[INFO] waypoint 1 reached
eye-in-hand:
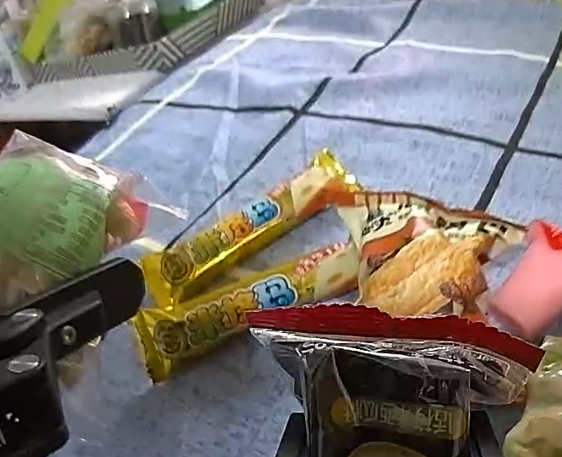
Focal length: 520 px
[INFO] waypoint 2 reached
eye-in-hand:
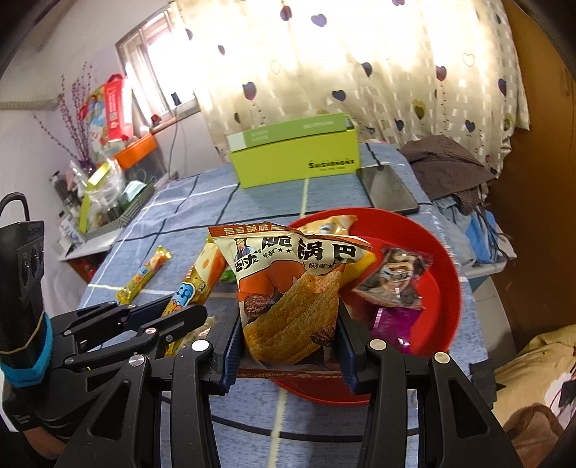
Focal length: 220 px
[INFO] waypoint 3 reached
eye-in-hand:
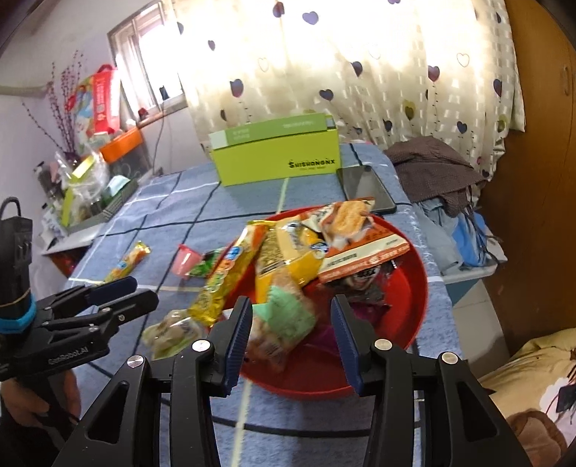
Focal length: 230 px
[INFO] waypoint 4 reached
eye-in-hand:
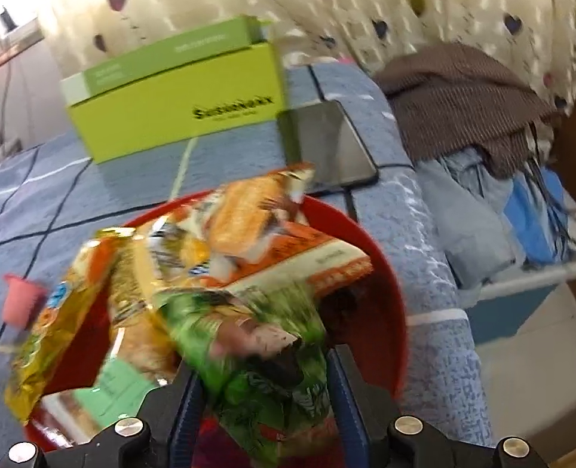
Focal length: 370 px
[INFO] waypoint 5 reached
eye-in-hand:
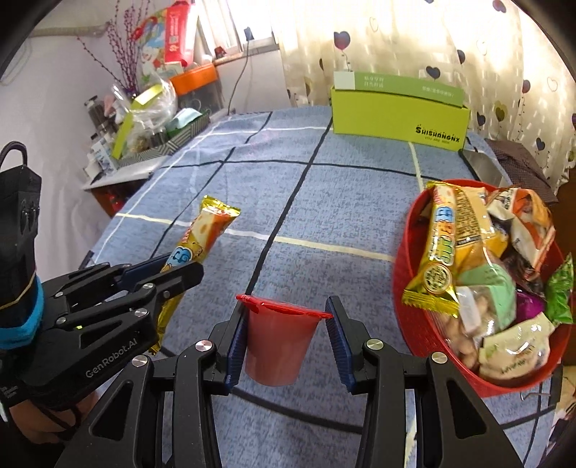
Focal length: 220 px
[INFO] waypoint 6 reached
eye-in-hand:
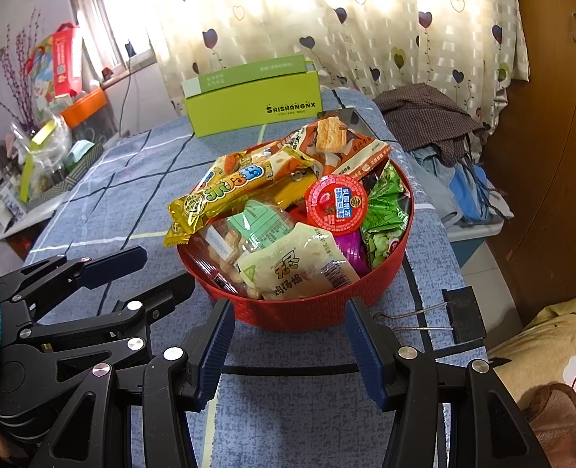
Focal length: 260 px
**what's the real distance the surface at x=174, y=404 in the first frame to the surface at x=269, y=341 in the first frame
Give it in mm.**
136 mm

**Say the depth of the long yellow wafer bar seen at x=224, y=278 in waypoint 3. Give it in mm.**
194 mm

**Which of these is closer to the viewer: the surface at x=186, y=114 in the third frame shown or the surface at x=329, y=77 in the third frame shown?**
the surface at x=329, y=77 in the third frame shown

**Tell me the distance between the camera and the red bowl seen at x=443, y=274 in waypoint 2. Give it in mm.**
182 mm

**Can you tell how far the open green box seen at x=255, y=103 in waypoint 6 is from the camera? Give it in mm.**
432 mm

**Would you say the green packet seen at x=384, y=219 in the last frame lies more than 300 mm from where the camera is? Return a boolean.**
false

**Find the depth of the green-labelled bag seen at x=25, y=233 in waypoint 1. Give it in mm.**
143 mm

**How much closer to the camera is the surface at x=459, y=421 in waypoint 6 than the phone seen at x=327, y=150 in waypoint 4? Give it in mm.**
278 mm

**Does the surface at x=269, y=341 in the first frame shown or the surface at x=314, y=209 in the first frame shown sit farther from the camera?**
the surface at x=314, y=209 in the first frame shown

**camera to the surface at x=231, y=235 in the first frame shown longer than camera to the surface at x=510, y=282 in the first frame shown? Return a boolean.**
true

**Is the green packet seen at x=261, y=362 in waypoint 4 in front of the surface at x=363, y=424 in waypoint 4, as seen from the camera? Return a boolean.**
false

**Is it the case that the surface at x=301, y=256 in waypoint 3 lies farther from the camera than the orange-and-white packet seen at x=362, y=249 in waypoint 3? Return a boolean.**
true

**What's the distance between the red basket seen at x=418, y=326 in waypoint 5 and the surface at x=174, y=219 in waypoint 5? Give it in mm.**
319 mm

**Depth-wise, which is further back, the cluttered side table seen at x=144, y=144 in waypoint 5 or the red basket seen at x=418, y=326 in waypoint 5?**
the cluttered side table

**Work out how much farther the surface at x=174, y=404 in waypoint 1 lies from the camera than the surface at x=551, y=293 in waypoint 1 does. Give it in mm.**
39 mm

